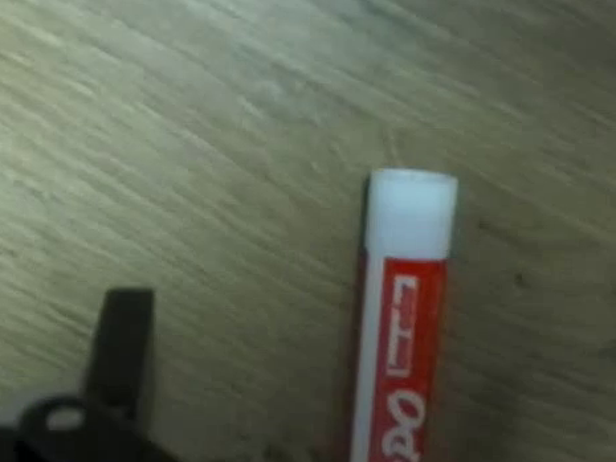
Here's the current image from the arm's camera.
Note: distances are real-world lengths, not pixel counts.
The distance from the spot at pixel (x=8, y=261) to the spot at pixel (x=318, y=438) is 8.4 cm.
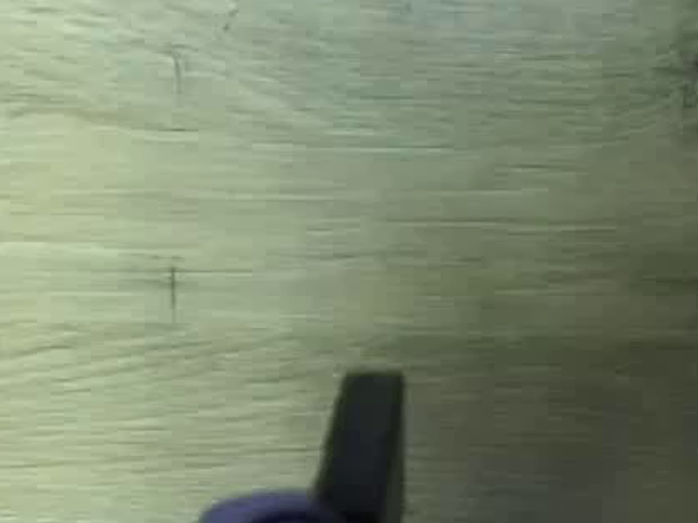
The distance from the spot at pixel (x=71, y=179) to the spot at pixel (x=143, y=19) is 5.0 cm.
